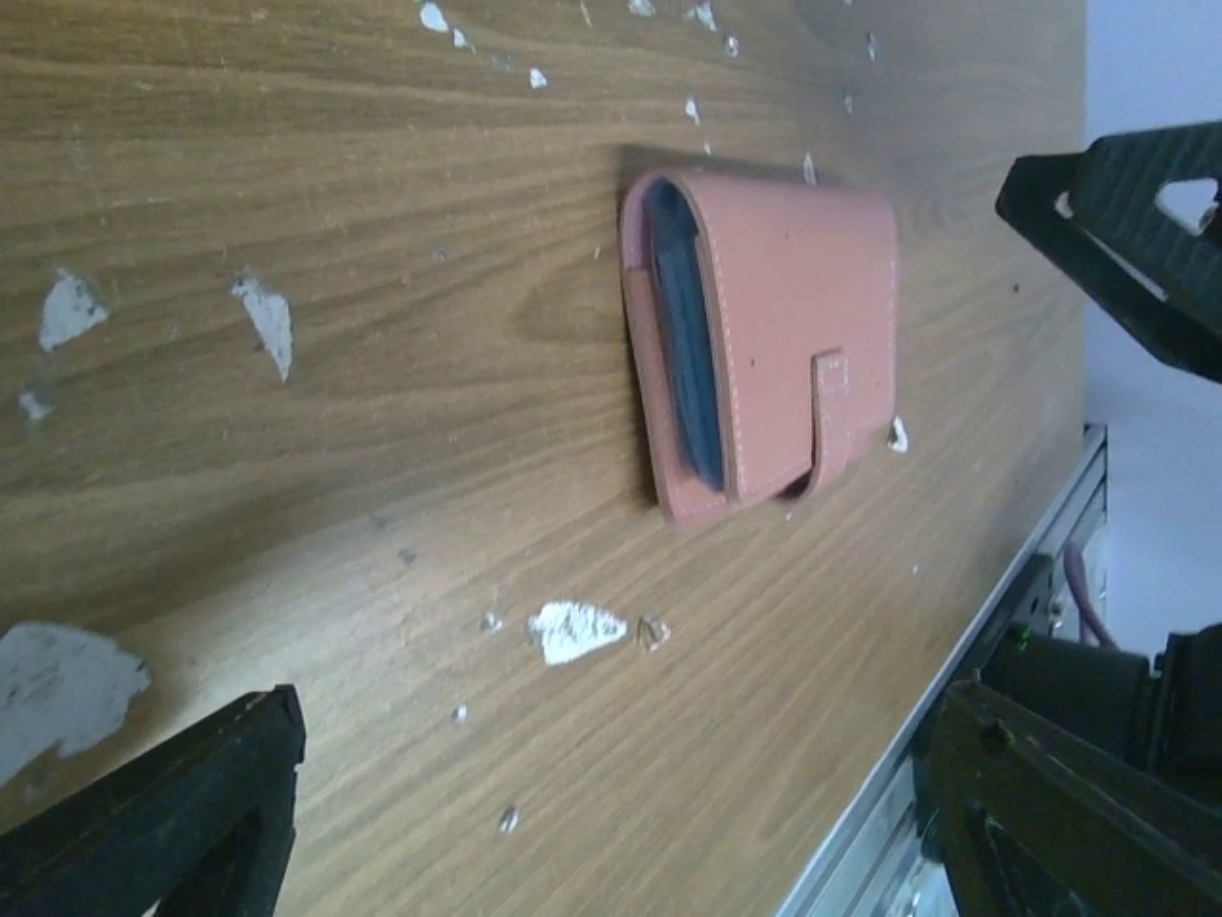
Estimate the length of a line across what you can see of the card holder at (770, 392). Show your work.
True size: about 7.4 cm
Edge pixels: (758, 180), (758, 501)
Size in the image = 501 - 180 = 321 px
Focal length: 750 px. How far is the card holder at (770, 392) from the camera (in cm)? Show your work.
Distance from the camera = focal length * true size / size in the image = 750 * 7.4 / 321 = 17.3 cm
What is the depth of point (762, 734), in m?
0.222
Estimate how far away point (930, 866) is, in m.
0.350
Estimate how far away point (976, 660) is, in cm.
36.4
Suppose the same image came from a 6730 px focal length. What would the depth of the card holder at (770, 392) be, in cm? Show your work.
Distance from the camera = focal length * true size / size in the image = 6730 * 7.4 / 321 = 155.1 cm
